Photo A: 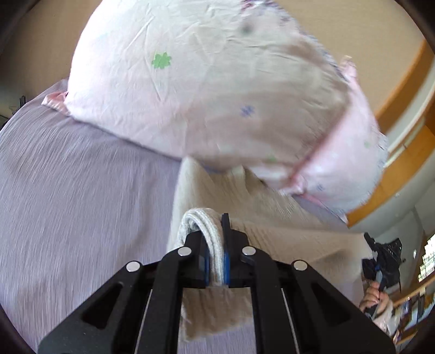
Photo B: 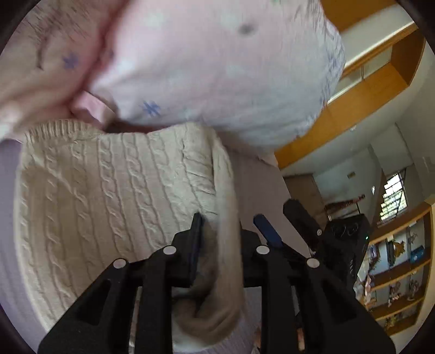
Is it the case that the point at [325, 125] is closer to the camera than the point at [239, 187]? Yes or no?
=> no
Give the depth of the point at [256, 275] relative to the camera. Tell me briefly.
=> The point at [256, 275] sits about 6.7 centimeters away.
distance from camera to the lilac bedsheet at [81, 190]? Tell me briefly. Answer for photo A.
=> Depth: 15.9 centimeters.
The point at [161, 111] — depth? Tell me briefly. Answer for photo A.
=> About 20.0 centimeters.
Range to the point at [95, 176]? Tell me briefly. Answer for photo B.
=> Its depth is about 12.9 centimeters.
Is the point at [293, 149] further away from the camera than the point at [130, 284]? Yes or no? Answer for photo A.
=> yes
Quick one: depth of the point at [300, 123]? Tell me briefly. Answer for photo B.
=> Roughly 29.6 centimeters.
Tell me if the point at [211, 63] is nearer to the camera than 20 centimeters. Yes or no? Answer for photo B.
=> yes
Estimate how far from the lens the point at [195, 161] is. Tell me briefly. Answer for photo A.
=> About 26.0 centimeters from the camera.
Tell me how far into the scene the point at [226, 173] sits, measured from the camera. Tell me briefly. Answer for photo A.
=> About 31.3 centimeters.
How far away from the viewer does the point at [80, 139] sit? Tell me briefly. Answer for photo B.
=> Around 13.2 centimeters.
